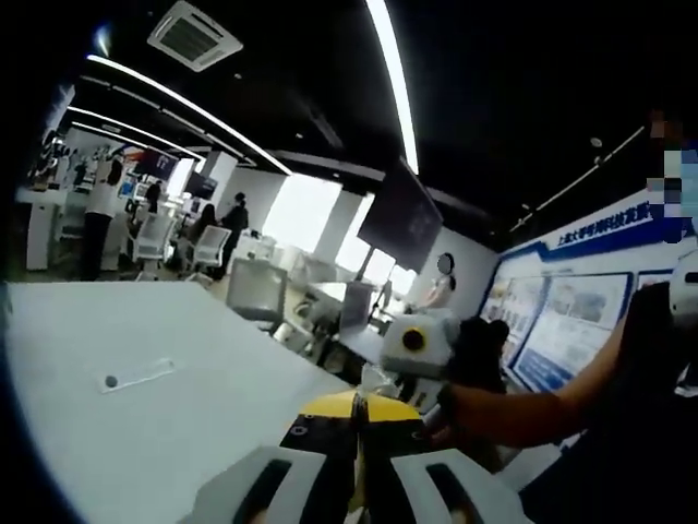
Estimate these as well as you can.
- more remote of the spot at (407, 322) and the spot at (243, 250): the spot at (243, 250)
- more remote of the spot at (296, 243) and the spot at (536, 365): the spot at (296, 243)
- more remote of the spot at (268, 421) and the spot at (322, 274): the spot at (322, 274)
